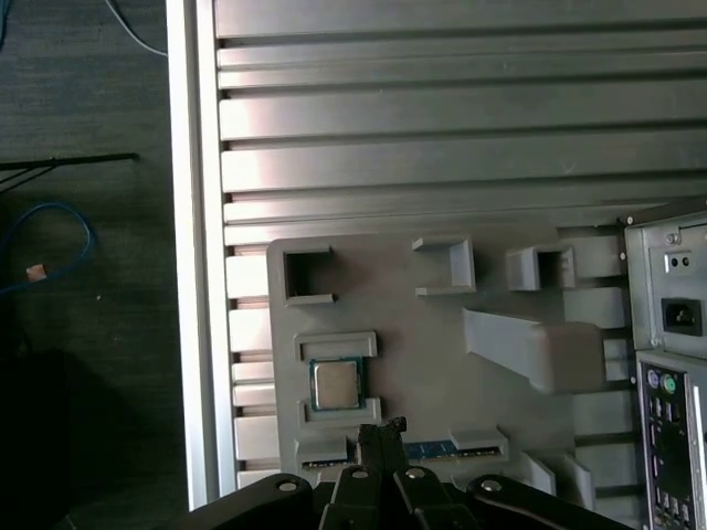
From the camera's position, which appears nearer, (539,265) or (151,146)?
(539,265)

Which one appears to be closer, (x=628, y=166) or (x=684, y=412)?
(x=684, y=412)

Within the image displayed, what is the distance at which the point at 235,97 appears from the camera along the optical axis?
1.105 ft

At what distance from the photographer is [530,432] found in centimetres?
32.3

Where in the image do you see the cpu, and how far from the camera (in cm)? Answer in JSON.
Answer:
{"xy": [334, 384], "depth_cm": 30.6}

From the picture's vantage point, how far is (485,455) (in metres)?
0.298

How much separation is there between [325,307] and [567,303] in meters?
0.184

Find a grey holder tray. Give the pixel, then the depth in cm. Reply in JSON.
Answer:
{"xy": [431, 353], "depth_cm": 32.3}

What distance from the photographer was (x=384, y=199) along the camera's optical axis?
13.15 inches

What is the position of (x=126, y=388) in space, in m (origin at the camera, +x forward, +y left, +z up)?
(1.165, 0.605, -0.314)

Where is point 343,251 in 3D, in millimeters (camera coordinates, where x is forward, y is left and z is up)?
(324, 7, 15)

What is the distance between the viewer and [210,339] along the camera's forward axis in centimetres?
33.1

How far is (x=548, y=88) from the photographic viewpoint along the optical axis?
33.8 centimetres

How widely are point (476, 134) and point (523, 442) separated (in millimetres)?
236

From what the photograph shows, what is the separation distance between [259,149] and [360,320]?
15.1cm

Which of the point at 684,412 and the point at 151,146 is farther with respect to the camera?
the point at 151,146

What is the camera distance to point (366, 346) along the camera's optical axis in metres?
0.312

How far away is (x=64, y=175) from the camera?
1.201m

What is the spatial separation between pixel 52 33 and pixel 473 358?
1479 millimetres
